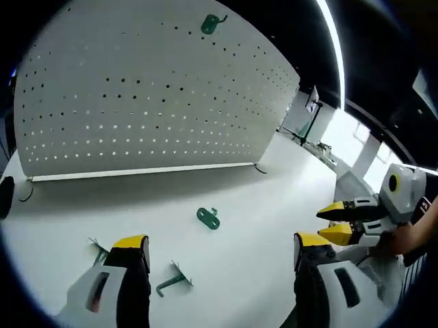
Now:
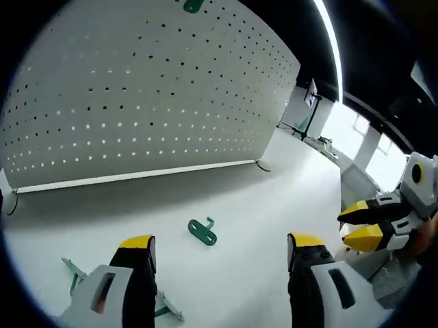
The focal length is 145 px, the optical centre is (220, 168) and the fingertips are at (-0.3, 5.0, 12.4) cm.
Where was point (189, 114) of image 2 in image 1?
[190, 120]
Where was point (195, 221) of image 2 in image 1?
[203, 208]
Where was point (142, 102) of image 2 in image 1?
[149, 109]
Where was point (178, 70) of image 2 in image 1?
[183, 82]
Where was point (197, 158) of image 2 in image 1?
[197, 158]
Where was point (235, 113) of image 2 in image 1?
[234, 120]
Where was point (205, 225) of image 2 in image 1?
[211, 212]
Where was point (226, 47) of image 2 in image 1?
[229, 62]
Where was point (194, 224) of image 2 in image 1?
[202, 211]
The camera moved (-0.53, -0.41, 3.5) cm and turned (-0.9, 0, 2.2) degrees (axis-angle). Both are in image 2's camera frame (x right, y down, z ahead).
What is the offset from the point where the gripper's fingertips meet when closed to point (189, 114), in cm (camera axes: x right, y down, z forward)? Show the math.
Match in image 1: (190, 120)
Lens distortion: small
With the camera's turn undone = (190, 120) rotated by (0.9, 0, -2.2) degrees = (188, 119)
Disparity in y = 119 - 114 = 5 px, too small to triangulate
Estimated depth ~ 23.2 cm
Right of the camera ~ -5.3 cm
Down from the camera ~ -9.2 cm
From the fingertips = (right, down, depth) - fingertips = (-5.3, -9.2, 23.2) - (-0.3, 5.0, 12.4) = (-5.0, -14.2, 10.8) cm
Would closing now pinch that exact spot? no
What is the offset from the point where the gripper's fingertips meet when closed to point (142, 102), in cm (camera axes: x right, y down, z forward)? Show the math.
Match in image 1: (149, 109)
Lens distortion: too large to triangulate
Estimated depth ~ 17.0 cm
Right of the camera ~ -11.2 cm
Down from the camera ~ -9.4 cm
From the fingertips = (right, down, depth) - fingertips = (-11.2, -9.4, 17.0) - (-0.3, 5.0, 12.4) = (-10.9, -14.4, 4.6) cm
Would closing now pinch that exact spot? no
